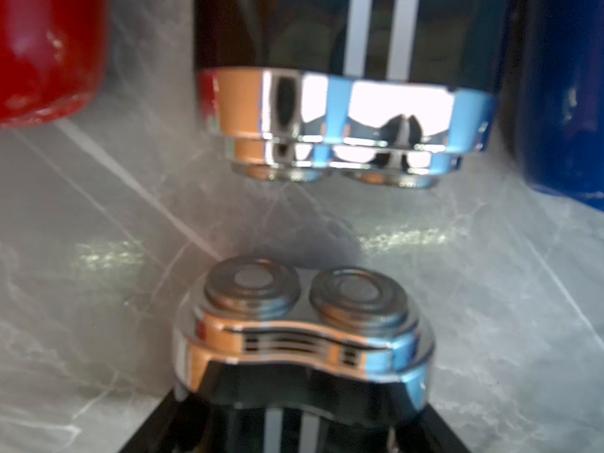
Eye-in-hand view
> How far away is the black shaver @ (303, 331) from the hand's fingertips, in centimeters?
About 5 centimeters
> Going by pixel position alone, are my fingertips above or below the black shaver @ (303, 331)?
Below
